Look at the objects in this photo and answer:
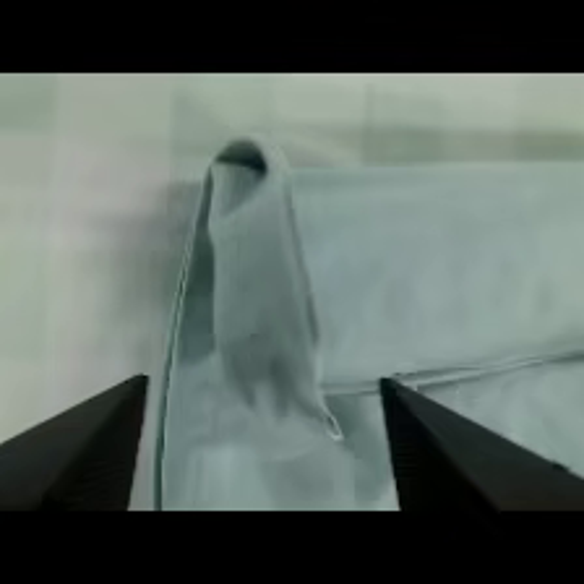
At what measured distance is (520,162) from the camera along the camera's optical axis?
28.3 cm

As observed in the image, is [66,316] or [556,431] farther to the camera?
[556,431]

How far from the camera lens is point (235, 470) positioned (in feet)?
0.778

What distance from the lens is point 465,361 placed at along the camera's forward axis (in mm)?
271

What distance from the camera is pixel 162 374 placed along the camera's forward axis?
0.227 meters

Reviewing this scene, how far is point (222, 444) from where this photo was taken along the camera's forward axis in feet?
0.771

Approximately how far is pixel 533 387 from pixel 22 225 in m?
0.228

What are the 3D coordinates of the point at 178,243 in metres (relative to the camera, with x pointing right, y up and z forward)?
(-0.034, 0.021, 0.228)

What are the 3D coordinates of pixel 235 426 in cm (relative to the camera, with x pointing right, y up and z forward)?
(-1.4, -4.7, 23.7)

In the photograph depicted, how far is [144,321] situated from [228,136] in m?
0.075

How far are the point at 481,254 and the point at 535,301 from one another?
35mm

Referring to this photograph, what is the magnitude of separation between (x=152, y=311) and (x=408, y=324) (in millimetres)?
105

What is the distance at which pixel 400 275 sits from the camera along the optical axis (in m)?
0.258

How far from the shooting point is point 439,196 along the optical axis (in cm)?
26.6

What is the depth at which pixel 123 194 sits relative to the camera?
0.722ft

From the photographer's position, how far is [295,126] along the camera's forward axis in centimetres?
24.4

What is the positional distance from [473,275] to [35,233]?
177 mm

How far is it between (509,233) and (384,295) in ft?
0.227

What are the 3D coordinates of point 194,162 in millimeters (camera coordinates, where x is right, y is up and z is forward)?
(-28, 51, 229)
